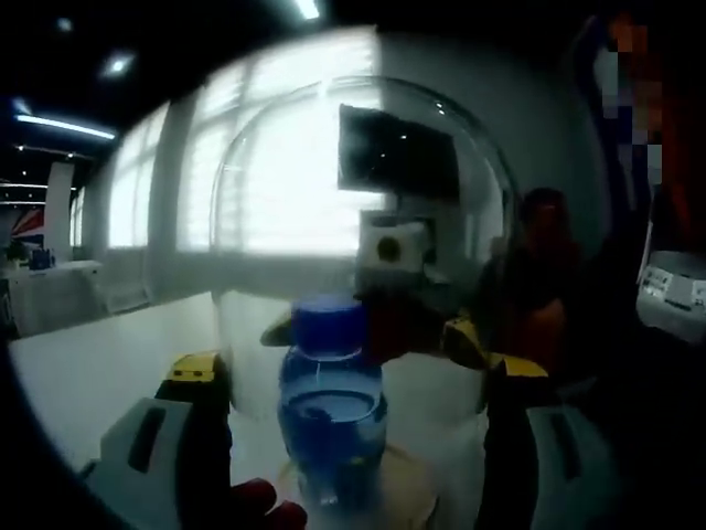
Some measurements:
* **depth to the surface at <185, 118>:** 1662 millimeters
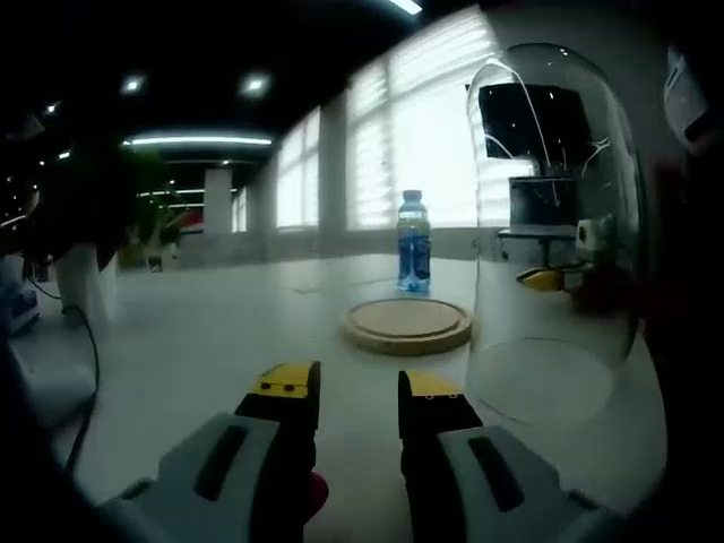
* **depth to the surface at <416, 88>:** 1574 millimeters
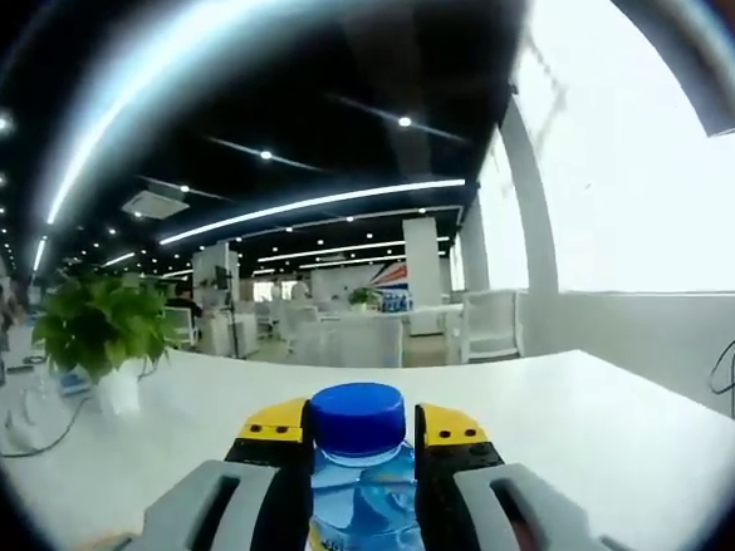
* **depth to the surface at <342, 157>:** 3336 millimeters
